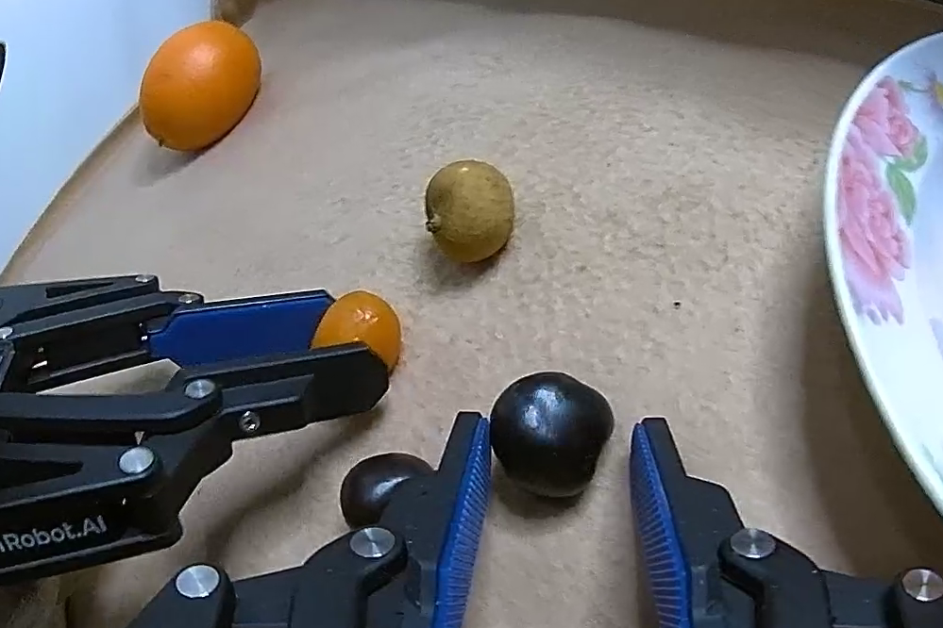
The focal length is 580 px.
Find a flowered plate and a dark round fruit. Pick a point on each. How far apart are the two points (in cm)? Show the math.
Flowered plate: pixel (879, 218), depth ~ 11.5 cm
Dark round fruit: pixel (551, 432), depth ~ 11.3 cm
Offset in the image plane ~ 8.6 cm
Depth offset = 11.5 - 11.3 = 0.2 cm
Distance = sqrt(offset in the image plane**2 + depth offset**2) = sqrt(8.6**2 + 0.2**2) = 8.6 cm
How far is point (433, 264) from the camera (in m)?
0.17
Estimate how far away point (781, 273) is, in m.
0.14
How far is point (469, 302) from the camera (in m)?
0.16
